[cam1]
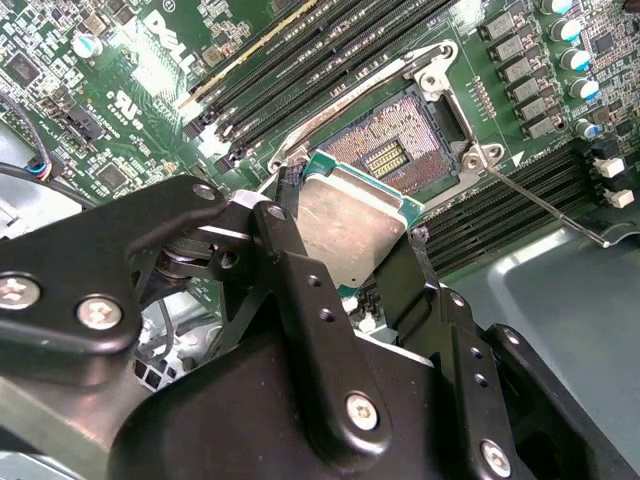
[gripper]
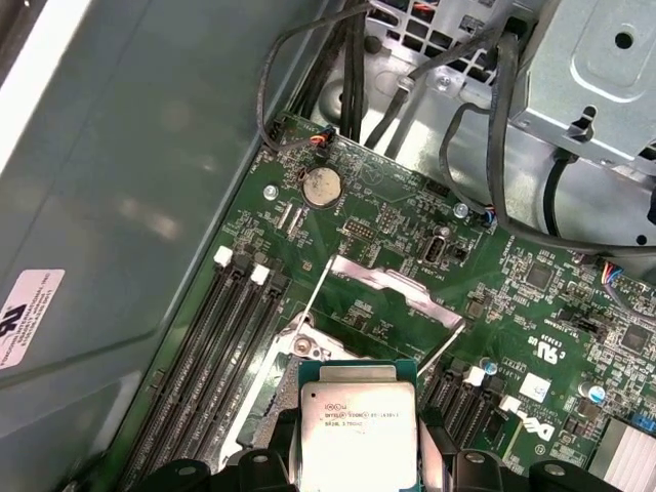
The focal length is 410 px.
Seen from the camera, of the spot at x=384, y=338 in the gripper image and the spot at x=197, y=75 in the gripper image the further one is the spot at x=384, y=338 in the gripper image.
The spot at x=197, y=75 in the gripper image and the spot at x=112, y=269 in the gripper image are 71 millimeters apart.
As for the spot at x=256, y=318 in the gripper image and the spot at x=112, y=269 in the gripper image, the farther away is the spot at x=256, y=318 in the gripper image.
